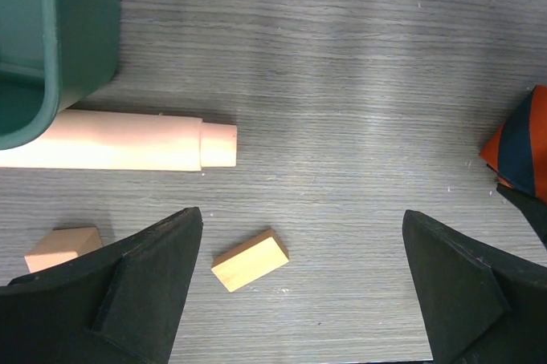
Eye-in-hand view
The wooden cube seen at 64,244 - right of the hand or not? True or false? false
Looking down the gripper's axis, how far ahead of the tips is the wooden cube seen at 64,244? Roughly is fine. about 2 centimeters
